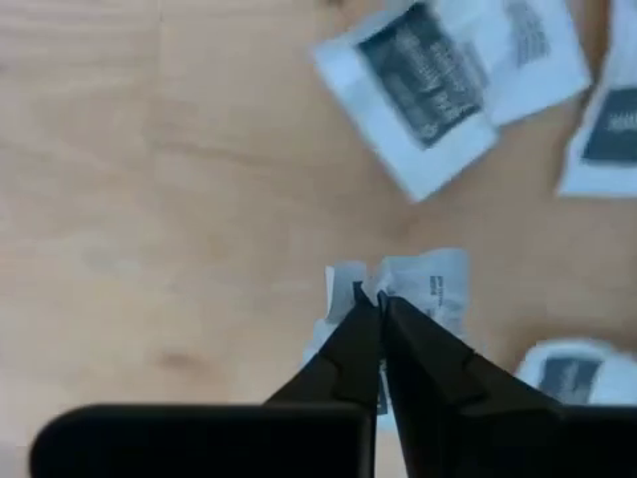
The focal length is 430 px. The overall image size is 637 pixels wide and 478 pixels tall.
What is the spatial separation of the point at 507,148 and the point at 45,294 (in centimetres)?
16.4

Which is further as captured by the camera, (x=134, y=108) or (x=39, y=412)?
(x=39, y=412)

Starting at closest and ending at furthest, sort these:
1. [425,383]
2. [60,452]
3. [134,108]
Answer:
[60,452], [425,383], [134,108]

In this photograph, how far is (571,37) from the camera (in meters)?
0.101

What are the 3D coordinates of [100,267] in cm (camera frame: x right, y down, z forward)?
(-7.5, 1.0, 15.1)

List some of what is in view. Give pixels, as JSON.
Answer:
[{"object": "crumpled packet", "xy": [421, 284]}]

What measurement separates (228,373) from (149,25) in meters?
0.119

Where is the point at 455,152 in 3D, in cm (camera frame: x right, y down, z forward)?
(3.8, -2.4, 11.5)

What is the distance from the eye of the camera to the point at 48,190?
0.464 ft

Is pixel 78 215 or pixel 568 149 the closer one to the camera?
pixel 568 149

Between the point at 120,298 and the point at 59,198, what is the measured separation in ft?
0.128

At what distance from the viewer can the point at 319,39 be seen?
0.112 metres

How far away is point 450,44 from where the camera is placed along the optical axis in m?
0.105

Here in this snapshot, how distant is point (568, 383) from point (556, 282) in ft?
0.132

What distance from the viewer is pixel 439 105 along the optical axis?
112 mm

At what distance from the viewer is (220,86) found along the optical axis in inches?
4.73

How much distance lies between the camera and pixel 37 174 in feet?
0.458

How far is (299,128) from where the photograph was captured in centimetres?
12.2
